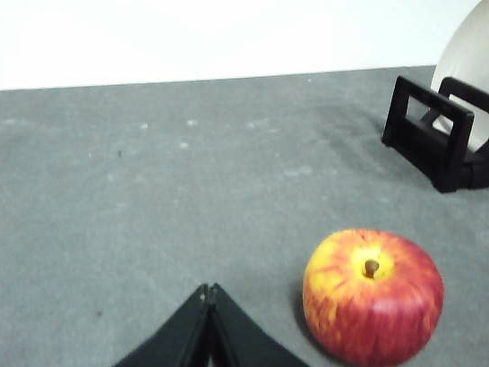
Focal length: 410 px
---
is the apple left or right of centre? right
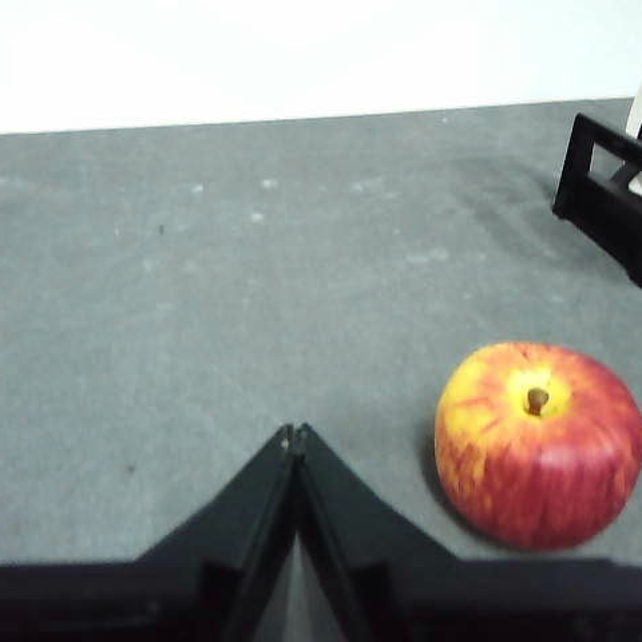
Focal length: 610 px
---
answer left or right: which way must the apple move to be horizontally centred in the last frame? left
